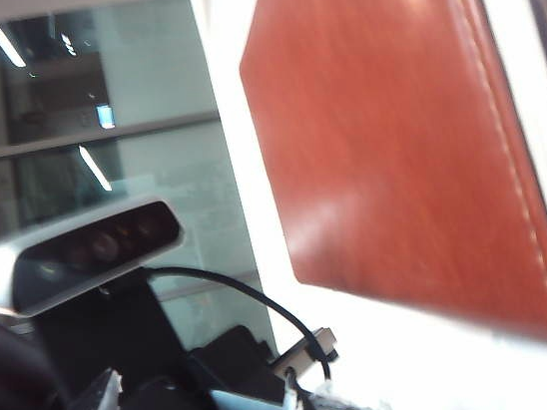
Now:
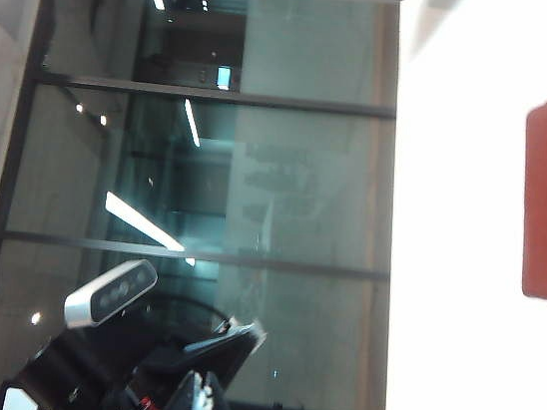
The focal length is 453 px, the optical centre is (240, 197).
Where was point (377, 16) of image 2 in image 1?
hidden
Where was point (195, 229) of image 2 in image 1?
hidden
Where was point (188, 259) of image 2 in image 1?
hidden
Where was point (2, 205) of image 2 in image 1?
out of view
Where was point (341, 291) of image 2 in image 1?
hidden
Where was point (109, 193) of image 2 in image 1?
hidden
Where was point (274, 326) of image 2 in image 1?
hidden
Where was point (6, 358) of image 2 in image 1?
out of view
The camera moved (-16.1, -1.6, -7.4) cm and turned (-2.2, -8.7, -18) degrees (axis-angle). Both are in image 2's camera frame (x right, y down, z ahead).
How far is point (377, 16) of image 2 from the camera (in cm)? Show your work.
Same point in image 1: hidden, so can't triangulate
Depth by eye ≈ 298.9 cm
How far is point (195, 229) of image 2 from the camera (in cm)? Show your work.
Same point in image 1: hidden, so can't triangulate
Depth by eye ≈ 285.6 cm
